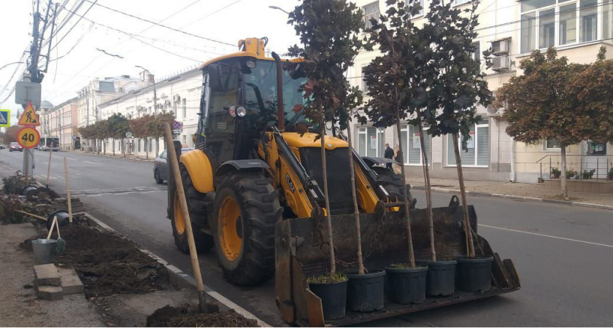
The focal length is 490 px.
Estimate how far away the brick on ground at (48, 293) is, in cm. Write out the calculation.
Endpoints: (36, 293), (63, 293)
True span ≈ 30.3 cm
Span in pixels = 63 - 36 = 27 px
Depth = focal length · true span / span in pixels = 490 · 30.3 / 27 = 549.9 cm
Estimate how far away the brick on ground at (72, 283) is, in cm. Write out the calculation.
Endpoints: (70, 268), (70, 294)
True span ≈ 30.8 cm
Span in pixels = 294 - 268 = 26 px
Depth = focal length · true span / span in pixels = 490 · 30.8 / 26 = 580.5 cm
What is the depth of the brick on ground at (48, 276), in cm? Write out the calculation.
Endpoints: (34, 275), (60, 275)
True span ≈ 30.4 cm
Span in pixels = 60 - 34 = 26 px
Depth = focal length · true span / span in pixels = 490 · 30.4 / 26 = 572.9 cm
